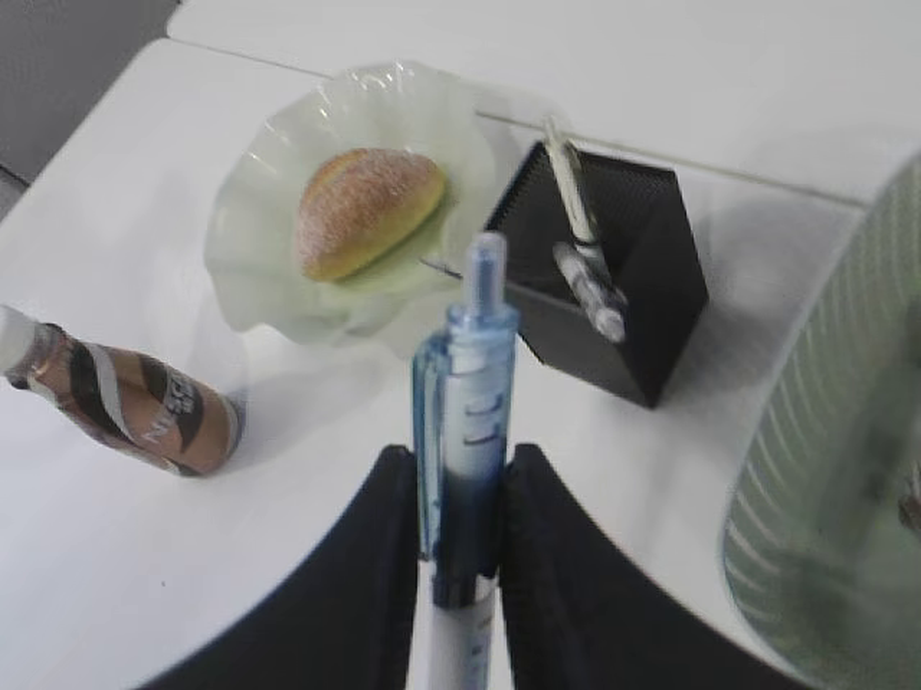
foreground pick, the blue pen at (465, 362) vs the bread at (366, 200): blue pen
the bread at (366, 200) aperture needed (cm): 7.0
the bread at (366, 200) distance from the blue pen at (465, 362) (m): 0.359
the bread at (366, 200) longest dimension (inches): 4.2
